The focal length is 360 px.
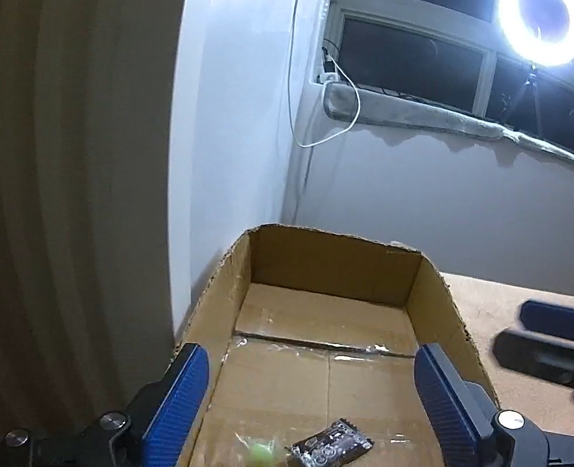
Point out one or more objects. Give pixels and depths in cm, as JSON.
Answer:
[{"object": "dark foil packet", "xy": [331, 450], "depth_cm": 17.5}, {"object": "cardboard box", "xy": [442, 310], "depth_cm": 25.8}]

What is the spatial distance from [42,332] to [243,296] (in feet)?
0.568

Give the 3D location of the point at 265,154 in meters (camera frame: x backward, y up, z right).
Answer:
(-0.449, 0.100, -0.028)

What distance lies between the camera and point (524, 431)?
59 millimetres

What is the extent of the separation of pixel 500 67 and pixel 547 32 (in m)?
0.725

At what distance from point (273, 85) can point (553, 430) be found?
17.82 inches

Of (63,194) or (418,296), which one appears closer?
(63,194)

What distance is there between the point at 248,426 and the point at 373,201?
685 millimetres

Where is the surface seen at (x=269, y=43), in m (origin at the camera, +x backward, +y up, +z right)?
(-0.326, 0.190, -0.020)

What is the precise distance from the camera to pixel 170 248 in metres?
0.162

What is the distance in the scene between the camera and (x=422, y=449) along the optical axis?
0.187 meters

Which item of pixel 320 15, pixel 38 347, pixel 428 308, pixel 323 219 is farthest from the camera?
pixel 323 219

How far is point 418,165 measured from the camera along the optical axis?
771 mm

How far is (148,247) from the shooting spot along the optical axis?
0.528ft

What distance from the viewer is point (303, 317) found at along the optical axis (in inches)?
11.96

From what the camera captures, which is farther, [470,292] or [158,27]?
[470,292]

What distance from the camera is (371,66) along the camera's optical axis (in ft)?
4.607

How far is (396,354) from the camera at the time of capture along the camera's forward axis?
272 mm
